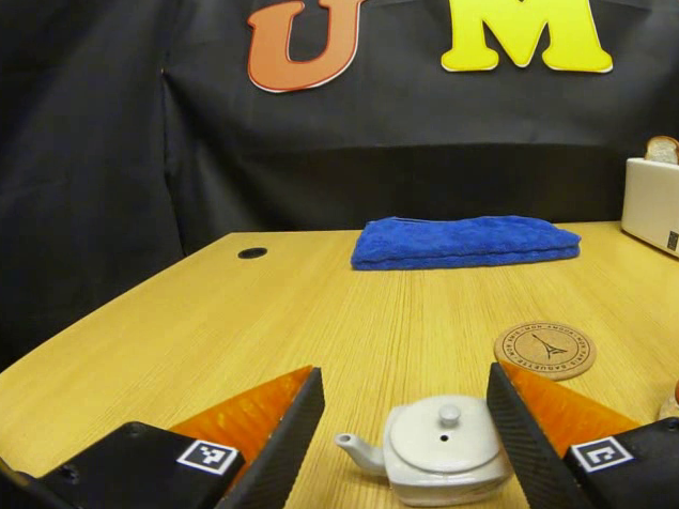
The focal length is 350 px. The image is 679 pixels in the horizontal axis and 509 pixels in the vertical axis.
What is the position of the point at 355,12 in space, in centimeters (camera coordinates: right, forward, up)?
(0.1, 56.0, 58.1)

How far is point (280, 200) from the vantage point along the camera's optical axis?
726 mm

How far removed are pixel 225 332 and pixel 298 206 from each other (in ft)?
1.40

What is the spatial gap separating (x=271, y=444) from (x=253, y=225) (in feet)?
2.42

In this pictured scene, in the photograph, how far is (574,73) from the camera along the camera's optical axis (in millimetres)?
429

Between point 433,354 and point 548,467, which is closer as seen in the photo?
point 548,467

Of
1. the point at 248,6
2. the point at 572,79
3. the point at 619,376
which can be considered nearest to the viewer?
the point at 619,376

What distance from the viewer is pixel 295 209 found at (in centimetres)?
72.0

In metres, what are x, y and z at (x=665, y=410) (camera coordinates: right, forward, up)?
(0.203, 0.124, -0.128)

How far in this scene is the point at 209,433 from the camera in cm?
9.3

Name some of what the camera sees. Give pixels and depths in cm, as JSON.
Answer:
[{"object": "teapot", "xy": [437, 453], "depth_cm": 11.2}, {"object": "counter", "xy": [370, 323], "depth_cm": 33.7}]

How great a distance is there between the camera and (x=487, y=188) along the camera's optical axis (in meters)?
0.57

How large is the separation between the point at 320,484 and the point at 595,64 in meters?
0.77

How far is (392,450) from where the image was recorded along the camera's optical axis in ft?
0.40

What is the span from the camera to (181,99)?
732mm

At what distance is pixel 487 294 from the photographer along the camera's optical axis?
360mm

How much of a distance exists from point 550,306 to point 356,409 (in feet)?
0.77

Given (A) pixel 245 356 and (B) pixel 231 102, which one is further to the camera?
(B) pixel 231 102
